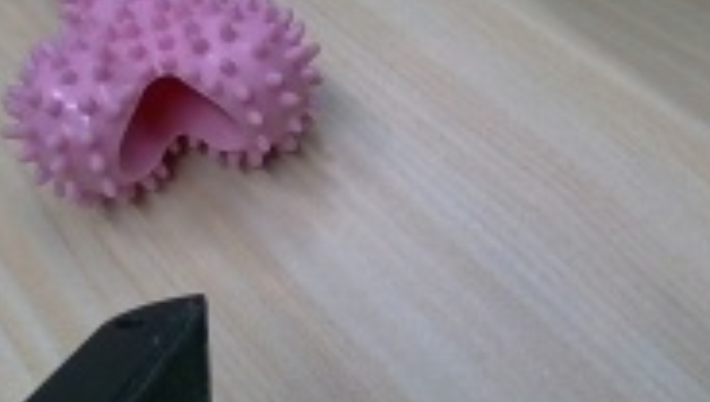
> Could you estimate how far pixel (615, 241) is from the camera?
15.7 cm
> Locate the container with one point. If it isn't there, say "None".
None
> Along the viewing direction, how far away is the toy at (140, 13)? If it isn't there, say "None".
16.3 cm
